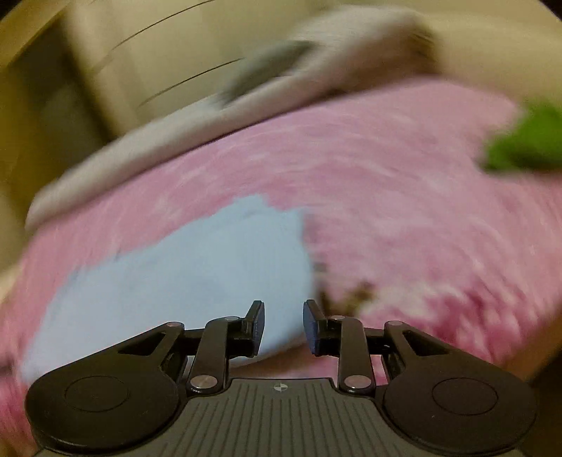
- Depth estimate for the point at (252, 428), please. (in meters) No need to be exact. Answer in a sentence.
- In this image, the depth of the point at (252, 428) is roughly 0.04 m.
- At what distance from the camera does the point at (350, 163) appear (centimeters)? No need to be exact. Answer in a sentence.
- The point at (350, 163) lies at roughly 42 cm from the camera.
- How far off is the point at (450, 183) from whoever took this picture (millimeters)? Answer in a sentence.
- The z-distance from the camera to the point at (450, 183) is 296 mm.
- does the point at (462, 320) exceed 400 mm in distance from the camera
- no
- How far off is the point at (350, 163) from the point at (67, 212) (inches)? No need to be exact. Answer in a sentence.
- The direct distance between the point at (67, 212) and the point at (350, 163) works out to 42 in.
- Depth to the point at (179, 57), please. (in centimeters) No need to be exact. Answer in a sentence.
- The camera sees the point at (179, 57) at a depth of 167 cm.
